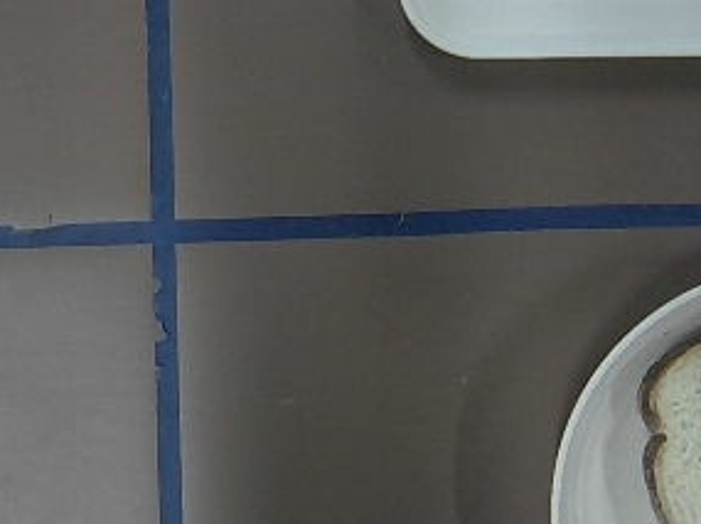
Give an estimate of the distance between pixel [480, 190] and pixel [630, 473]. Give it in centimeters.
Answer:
around 13.6 cm
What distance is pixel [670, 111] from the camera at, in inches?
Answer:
around 19.9 in
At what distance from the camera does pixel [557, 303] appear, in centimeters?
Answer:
around 50.3 cm
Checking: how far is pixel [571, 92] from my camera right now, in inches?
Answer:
around 19.7 in
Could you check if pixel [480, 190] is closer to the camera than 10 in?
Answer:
no
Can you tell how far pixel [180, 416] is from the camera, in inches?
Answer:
around 19.1 in
